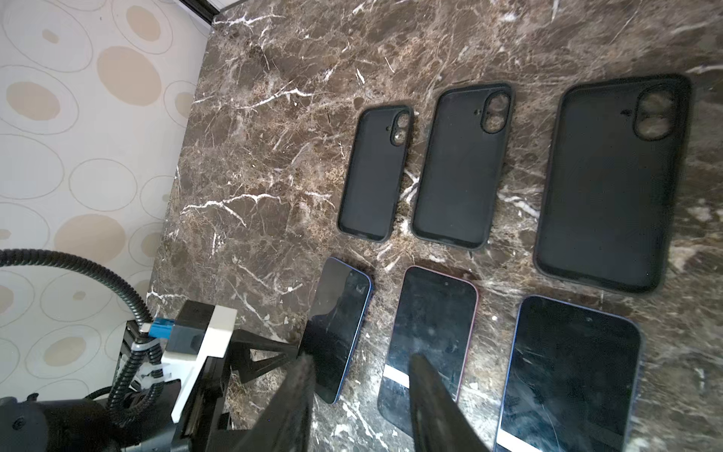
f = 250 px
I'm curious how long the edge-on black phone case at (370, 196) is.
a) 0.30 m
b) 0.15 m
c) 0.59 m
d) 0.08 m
b)
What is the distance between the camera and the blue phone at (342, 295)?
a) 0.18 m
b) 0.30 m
b)
